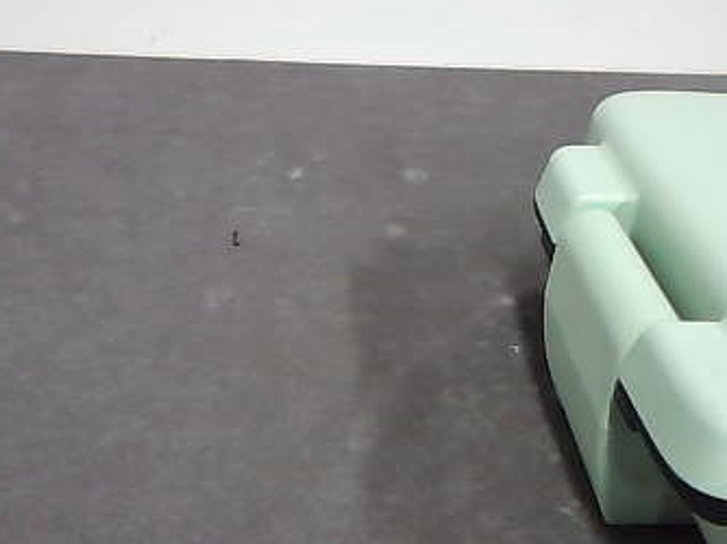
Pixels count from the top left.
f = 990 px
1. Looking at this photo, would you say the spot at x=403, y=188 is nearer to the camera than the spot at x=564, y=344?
No
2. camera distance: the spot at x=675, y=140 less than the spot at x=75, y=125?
Yes
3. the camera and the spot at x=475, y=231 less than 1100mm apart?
Yes
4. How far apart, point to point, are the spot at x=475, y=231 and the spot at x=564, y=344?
I get 168mm.
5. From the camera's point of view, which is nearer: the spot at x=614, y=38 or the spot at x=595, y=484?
The spot at x=595, y=484 is in front.
